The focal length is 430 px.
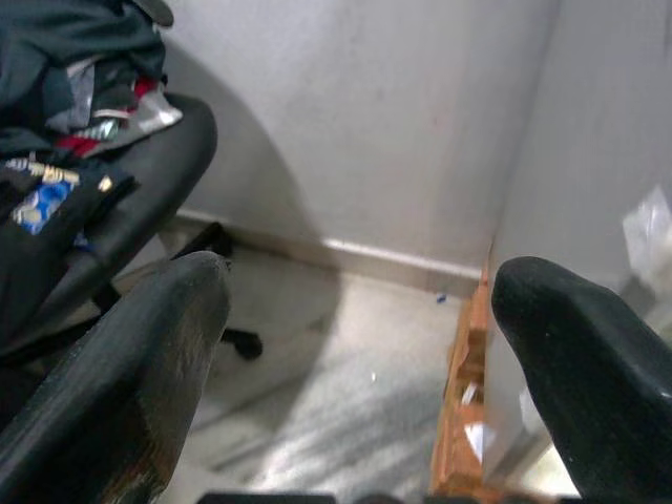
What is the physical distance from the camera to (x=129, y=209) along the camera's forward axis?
53.7 cm

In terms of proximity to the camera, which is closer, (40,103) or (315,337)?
(40,103)

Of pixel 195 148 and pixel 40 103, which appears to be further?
pixel 195 148

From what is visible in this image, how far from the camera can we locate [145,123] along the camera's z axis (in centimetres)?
59.6

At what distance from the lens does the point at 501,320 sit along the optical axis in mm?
99

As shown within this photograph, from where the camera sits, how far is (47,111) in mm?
522

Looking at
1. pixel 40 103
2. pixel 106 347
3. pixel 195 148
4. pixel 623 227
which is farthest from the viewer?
pixel 195 148

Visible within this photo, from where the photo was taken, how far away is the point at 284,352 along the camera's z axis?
2.941 ft

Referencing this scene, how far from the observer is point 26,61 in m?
0.496

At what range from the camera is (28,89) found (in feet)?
1.637

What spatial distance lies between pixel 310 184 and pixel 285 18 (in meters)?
0.310

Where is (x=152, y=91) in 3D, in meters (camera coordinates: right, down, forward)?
(-0.263, -0.230, 0.608)

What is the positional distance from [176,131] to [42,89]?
0.533 feet

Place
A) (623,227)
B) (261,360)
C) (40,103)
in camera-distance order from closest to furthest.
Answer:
1. (623,227)
2. (40,103)
3. (261,360)

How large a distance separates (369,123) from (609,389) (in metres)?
0.697

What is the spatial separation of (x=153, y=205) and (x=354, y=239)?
46.6cm

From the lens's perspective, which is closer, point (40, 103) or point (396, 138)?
point (40, 103)

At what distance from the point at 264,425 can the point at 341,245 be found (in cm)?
40.2

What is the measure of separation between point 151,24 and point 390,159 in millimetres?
419

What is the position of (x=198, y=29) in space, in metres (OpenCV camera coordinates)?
(-0.224, -0.363, 0.691)

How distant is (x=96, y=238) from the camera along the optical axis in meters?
0.502

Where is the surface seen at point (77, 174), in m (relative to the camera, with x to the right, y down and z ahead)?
(-0.312, -0.094, 0.511)

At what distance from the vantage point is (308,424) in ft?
2.623
